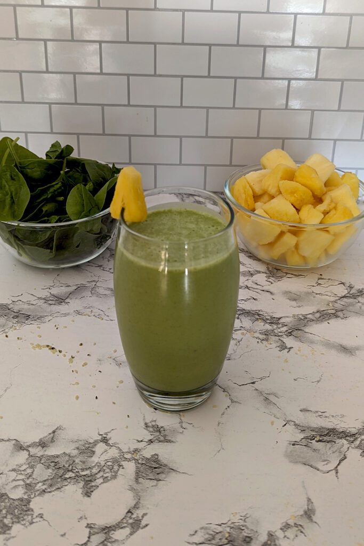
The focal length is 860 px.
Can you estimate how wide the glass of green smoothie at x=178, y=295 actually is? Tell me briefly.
Roughly 8.1 centimeters.

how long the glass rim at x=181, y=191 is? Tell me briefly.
7.9 centimeters.

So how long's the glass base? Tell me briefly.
Roughly 4.8 centimeters at its longest.

